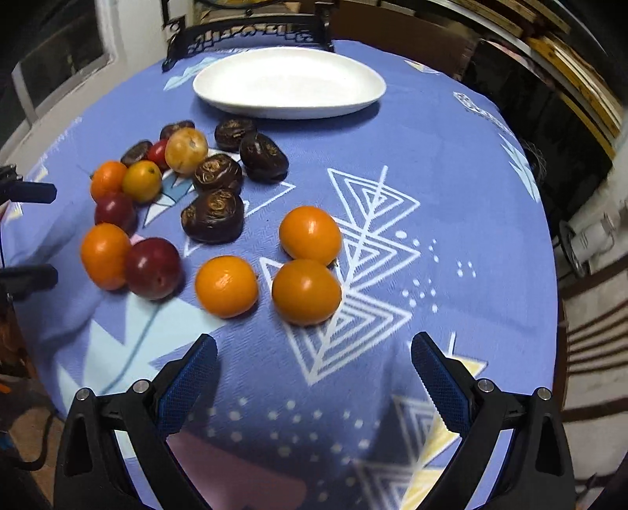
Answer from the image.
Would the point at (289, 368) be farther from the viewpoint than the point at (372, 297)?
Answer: No.
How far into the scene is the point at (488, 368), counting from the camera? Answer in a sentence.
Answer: I'd say 5.3 inches.
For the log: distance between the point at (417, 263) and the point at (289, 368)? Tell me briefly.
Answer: Straight line: 4.5 inches.
